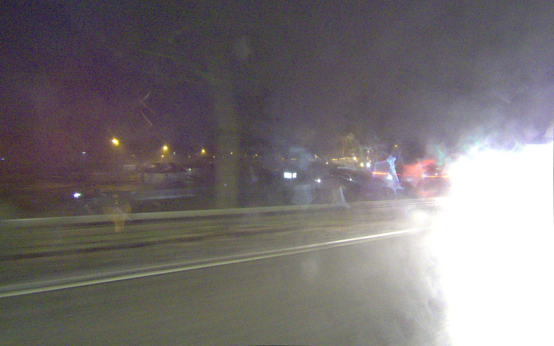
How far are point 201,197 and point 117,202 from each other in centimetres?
252

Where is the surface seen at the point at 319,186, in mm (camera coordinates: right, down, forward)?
(1812, 487, 12645)

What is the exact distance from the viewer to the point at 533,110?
19321 mm

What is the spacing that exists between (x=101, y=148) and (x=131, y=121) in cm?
183

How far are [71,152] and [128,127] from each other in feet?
8.34

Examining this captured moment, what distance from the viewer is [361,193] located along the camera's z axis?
13871 mm

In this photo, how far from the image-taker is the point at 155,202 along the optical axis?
29.2 ft

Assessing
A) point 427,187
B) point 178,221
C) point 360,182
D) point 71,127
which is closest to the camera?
point 178,221

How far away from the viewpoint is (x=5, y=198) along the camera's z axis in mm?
7662

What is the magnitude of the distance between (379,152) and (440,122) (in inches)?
193

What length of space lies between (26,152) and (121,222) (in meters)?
6.59

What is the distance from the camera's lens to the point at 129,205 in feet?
29.1

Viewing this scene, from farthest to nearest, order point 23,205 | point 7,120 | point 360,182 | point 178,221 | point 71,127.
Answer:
1. point 360,182
2. point 71,127
3. point 7,120
4. point 23,205
5. point 178,221

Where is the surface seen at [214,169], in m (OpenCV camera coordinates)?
(-2.37, -0.20, 10.44)

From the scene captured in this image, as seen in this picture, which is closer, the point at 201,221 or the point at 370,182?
the point at 201,221

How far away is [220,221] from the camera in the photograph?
5.51 m

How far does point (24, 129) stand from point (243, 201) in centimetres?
723

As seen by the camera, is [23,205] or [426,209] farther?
[426,209]

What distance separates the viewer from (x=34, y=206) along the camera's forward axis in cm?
721

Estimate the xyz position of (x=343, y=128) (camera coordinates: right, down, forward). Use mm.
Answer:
(4271, -2989, 18793)

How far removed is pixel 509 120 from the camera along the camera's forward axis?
18979 millimetres

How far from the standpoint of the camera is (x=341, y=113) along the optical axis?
16981 mm
